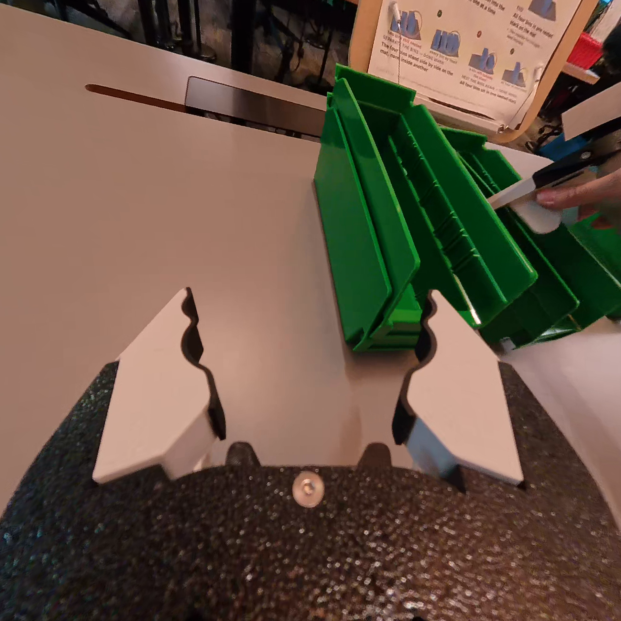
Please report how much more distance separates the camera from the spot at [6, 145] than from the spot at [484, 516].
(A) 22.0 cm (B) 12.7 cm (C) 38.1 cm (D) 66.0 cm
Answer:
(A) 22.0 cm
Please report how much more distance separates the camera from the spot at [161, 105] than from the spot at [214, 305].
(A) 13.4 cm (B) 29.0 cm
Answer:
(A) 13.4 cm
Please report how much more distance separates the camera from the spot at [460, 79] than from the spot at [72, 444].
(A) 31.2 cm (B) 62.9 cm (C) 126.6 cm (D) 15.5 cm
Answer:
(A) 31.2 cm
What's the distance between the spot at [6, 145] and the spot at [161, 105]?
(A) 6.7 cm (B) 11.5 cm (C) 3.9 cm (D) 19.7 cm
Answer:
(D) 19.7 cm
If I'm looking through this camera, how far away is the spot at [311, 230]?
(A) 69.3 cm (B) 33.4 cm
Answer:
(B) 33.4 cm
